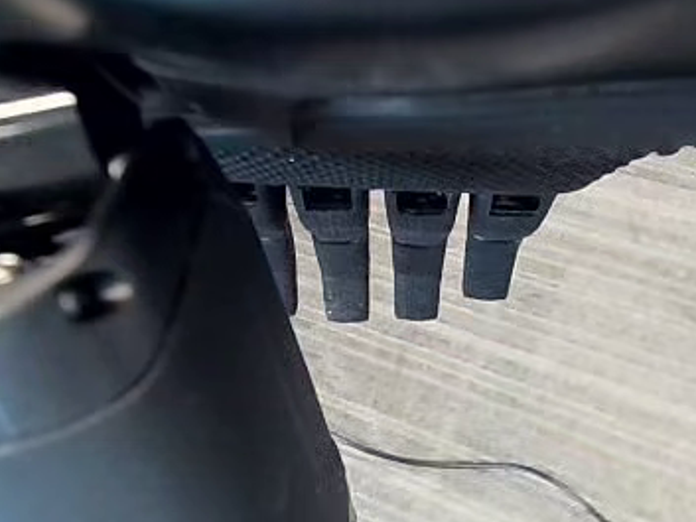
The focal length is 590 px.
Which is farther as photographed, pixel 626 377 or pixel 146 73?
pixel 626 377

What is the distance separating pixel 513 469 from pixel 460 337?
15.7 centimetres

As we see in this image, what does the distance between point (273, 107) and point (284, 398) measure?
0.032 meters

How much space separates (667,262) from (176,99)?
698mm

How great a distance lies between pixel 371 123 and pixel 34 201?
3.3 centimetres

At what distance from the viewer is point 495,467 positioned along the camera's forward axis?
63.4cm

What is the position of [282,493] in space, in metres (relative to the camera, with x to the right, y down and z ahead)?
(-0.007, 0.026, 0.067)

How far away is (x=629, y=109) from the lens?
0.209 ft

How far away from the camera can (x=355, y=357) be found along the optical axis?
28.61 inches

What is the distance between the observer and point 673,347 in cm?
61.5

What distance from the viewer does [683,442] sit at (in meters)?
0.582

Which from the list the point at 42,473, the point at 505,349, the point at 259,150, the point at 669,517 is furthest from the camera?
the point at 505,349

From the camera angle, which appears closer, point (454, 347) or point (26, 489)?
point (26, 489)

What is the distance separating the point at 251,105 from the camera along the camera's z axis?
0.061 meters

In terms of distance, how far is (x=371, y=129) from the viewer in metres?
0.067

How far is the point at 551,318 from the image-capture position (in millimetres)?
664

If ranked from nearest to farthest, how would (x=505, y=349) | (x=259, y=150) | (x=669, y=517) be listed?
(x=259, y=150) → (x=669, y=517) → (x=505, y=349)

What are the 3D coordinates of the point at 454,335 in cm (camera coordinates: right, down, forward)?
(12.7, 9.0, 69.5)

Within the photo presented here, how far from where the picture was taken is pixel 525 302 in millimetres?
680

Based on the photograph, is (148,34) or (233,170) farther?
(233,170)

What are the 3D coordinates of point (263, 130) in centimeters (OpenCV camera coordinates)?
(-0.9, -1.4, 6.8)

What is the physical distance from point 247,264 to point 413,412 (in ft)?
2.126

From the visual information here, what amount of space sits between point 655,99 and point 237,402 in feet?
0.180
